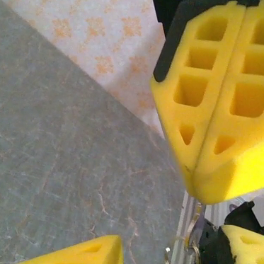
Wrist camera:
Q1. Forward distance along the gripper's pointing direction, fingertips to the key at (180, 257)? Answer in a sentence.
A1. Only counting the approach direction, the key at (180, 257) is forward of the fingertip plane by 26.9 cm.

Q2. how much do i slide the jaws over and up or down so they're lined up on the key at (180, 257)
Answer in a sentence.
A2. Aligning the claw with the key at (180, 257) in the gripper's own frame takes 1.9 cm to the right and 31.9 cm down.

